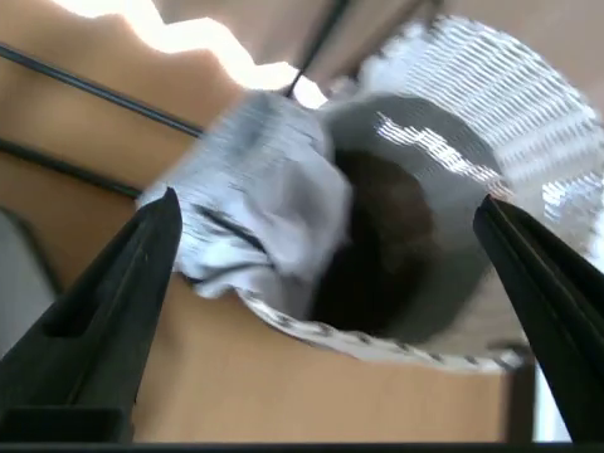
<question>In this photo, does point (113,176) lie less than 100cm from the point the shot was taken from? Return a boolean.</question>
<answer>true</answer>
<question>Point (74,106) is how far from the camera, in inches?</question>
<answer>24.5in</answer>
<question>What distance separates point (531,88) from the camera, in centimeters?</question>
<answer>49.5cm</answer>
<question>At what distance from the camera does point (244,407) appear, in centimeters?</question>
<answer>73.1cm</answer>
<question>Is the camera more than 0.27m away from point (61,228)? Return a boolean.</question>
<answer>true</answer>
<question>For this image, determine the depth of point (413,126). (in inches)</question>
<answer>24.1in</answer>
